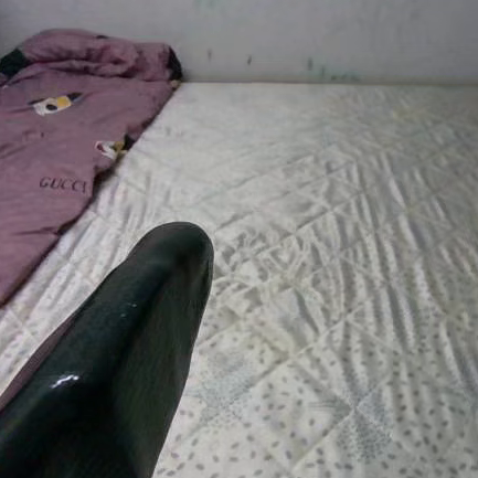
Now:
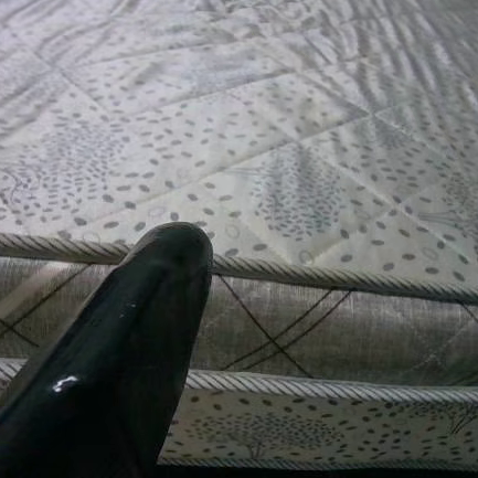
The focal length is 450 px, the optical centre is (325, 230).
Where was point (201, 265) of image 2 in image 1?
on the gripper
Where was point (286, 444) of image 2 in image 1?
out of view
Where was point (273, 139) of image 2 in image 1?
[268, 475]
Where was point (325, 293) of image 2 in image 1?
out of view
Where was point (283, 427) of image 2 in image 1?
out of view
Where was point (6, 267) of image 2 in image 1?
out of view
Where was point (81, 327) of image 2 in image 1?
on the gripper
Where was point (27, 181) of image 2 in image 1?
out of view
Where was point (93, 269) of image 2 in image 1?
out of view
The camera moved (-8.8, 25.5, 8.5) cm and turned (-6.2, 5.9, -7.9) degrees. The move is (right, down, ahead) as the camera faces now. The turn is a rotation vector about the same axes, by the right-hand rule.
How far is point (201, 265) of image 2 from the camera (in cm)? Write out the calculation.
Same point in image 1: it moves with the camera, so can't triangulate
Estimated depth ≈ 9.4 cm
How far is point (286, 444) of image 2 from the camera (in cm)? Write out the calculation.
Same point in image 1: out of view, so can't triangulate
Estimated depth ≈ 34.7 cm
